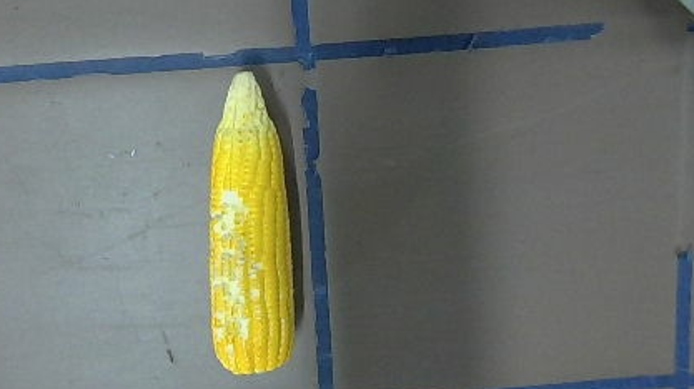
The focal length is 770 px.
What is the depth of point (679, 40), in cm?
47.9
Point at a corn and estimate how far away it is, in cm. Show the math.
Location: (250, 266)
Endpoints: (244, 72), (254, 372)
Size in pixels = √((254 - 244)² + (372 - 72)²) = 300 px
Physical size ≈ 18.7 cm
Depth = focal length · physical size / size in pixels = 770 · 18.7 / 300 = 48.0 cm
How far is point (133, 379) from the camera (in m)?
0.524
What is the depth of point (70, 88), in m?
0.485
